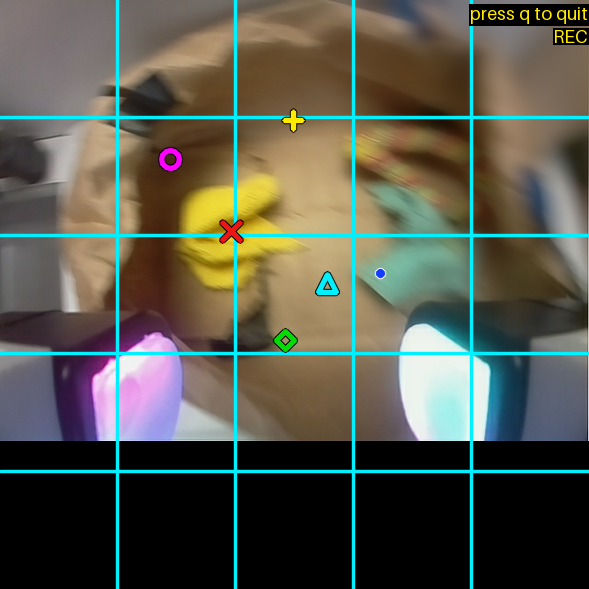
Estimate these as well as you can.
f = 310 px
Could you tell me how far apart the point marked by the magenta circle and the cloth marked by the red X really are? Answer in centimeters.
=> Approximately 8.6 cm.
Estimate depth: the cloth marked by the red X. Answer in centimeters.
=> Approximately 21.8 cm.
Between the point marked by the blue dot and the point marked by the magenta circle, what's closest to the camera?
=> The point marked by the blue dot.
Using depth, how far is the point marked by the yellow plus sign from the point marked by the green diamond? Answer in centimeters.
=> Approximately 17.1 cm.
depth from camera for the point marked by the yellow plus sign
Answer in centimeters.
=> Approximately 24.6 cm.
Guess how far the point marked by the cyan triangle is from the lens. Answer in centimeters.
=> Approximately 22.6 cm.
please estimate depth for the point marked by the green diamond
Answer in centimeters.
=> Approximately 22.0 cm.
